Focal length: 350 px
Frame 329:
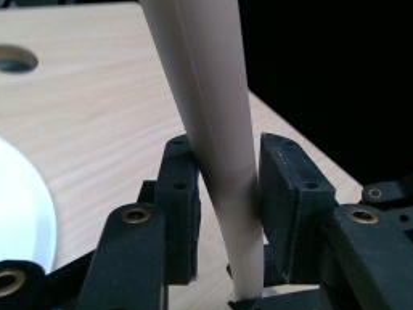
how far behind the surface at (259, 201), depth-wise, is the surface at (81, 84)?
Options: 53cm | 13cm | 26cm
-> 26cm
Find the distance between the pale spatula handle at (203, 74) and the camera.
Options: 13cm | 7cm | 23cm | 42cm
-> 7cm
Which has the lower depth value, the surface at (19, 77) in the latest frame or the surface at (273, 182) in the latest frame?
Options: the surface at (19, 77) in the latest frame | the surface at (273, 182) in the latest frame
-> the surface at (273, 182) in the latest frame
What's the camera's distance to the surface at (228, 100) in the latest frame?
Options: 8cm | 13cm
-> 8cm
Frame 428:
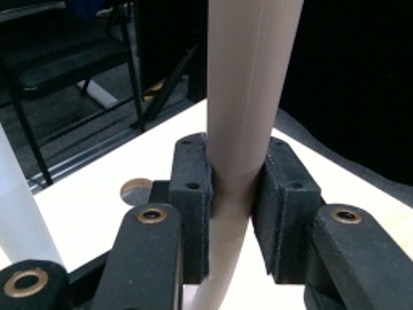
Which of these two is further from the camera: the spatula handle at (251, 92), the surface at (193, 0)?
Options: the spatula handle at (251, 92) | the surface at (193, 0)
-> the surface at (193, 0)
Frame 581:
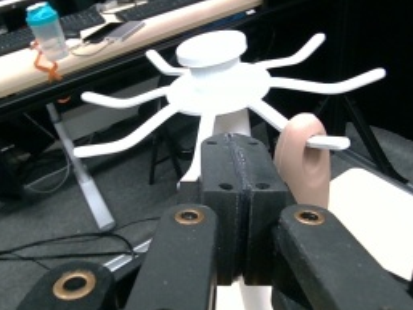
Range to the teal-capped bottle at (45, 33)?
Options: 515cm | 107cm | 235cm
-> 107cm
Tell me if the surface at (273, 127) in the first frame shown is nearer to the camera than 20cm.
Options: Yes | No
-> No
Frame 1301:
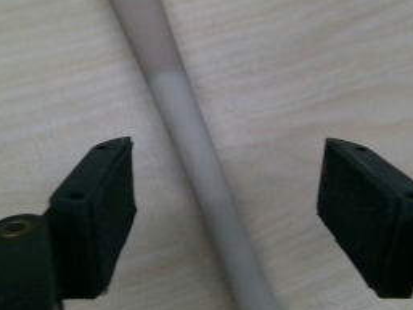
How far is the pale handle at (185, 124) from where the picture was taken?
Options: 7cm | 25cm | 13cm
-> 13cm
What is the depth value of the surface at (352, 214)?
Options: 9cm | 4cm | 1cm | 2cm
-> 9cm
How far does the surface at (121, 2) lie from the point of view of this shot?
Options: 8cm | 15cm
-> 15cm
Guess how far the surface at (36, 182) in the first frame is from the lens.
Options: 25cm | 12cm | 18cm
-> 25cm
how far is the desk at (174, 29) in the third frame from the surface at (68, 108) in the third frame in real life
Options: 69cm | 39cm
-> 69cm
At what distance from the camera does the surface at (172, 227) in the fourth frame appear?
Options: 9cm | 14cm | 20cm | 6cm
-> 14cm
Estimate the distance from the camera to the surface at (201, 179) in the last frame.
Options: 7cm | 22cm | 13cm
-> 13cm
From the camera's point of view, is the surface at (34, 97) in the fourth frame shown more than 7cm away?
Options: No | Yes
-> Yes
